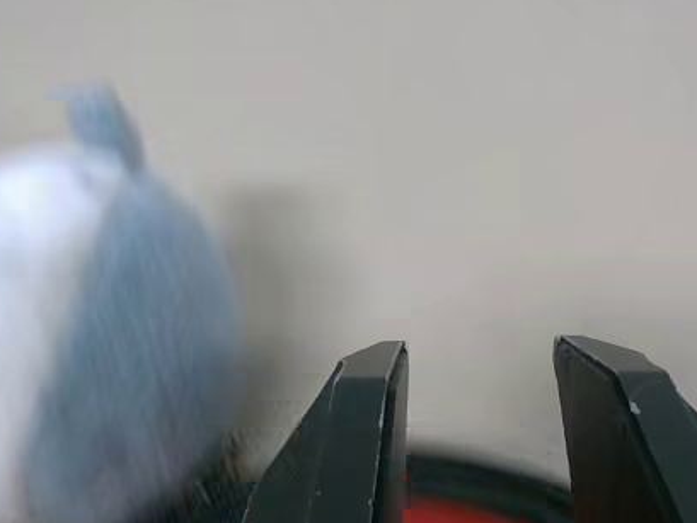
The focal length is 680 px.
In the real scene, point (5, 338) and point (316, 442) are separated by ninety-one millimetres, point to point.
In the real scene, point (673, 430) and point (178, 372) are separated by one hundred eleven millimetres, point to point.
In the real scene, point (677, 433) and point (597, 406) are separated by twelve millimetres, point to point.
